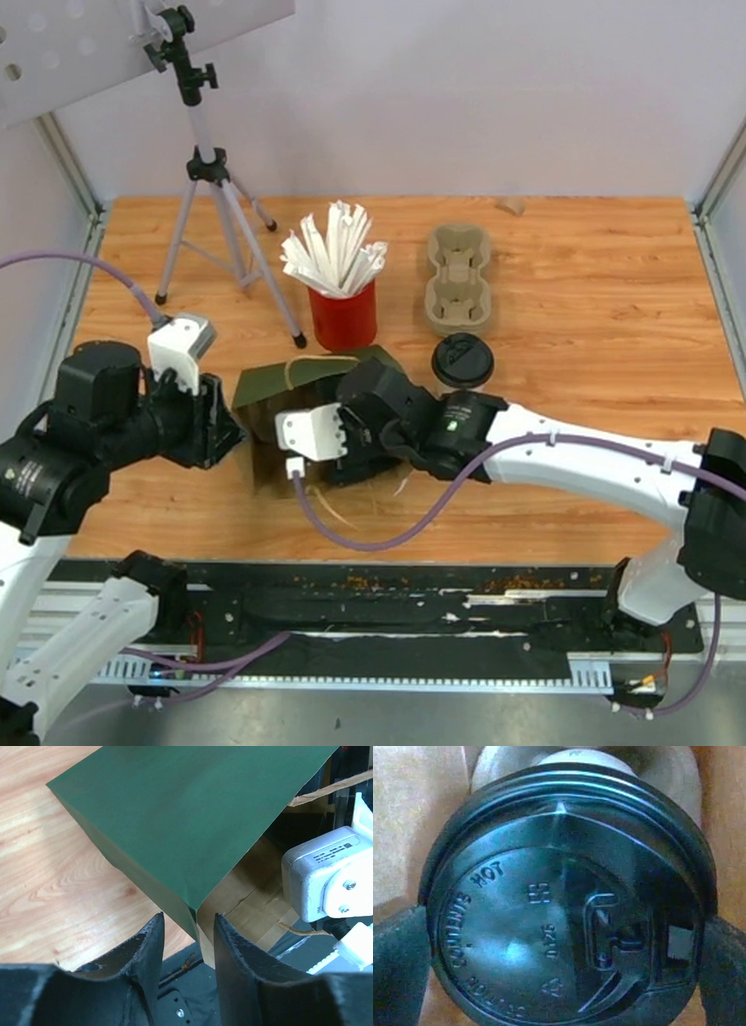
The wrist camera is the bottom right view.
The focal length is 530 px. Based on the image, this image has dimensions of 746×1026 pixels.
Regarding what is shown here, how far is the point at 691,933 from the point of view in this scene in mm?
136

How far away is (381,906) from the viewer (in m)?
0.140

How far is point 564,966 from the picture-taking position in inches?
5.77

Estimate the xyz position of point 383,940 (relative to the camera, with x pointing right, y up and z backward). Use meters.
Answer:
(-0.038, -0.012, -0.118)

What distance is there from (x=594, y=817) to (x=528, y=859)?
20mm

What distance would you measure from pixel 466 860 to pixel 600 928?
0.039 metres

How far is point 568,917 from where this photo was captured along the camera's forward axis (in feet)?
0.459

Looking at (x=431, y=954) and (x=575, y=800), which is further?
(x=431, y=954)

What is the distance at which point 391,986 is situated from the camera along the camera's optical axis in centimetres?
12.0

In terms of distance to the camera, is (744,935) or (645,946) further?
(645,946)

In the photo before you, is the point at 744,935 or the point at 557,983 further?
the point at 557,983

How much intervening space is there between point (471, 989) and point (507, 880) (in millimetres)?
37

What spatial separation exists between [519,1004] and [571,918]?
32 millimetres

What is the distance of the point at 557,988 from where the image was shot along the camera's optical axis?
0.150 metres

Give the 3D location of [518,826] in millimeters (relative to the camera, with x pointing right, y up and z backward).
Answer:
(-10, 15, -129)

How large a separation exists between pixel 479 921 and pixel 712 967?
0.062m

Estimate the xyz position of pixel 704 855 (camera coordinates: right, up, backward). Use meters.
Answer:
(0.038, 0.008, -0.136)

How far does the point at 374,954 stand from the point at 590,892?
0.175ft

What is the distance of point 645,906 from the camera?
0.443ft

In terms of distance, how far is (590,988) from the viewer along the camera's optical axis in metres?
0.148

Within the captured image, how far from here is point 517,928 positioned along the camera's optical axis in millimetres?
143
